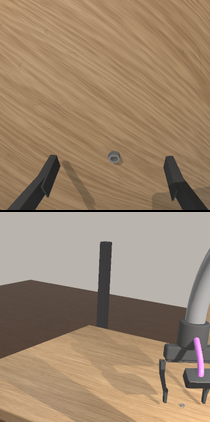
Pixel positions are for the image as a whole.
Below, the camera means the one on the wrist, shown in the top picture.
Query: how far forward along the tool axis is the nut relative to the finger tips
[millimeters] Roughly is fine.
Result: 9 millimetres ahead.
